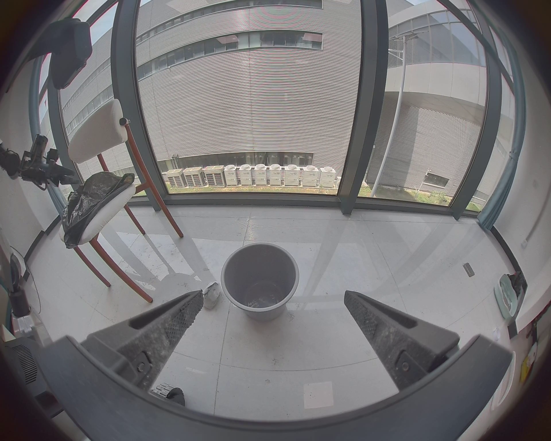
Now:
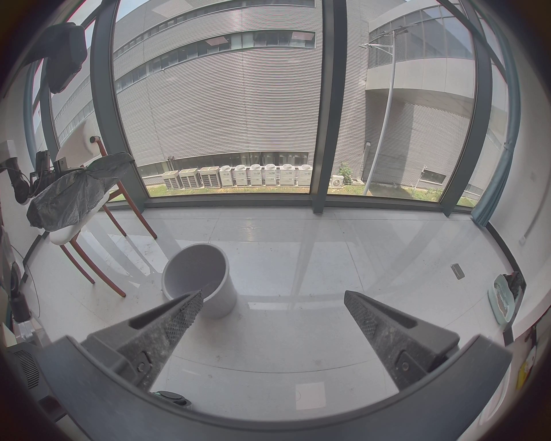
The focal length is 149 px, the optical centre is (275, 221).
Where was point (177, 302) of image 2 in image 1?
on the gripper
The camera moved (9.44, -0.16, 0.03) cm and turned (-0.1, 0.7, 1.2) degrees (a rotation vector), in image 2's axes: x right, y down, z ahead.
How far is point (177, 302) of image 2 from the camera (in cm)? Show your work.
In image 1: it moves with the camera, so can't triangulate
Estimated depth: about 6.7 cm
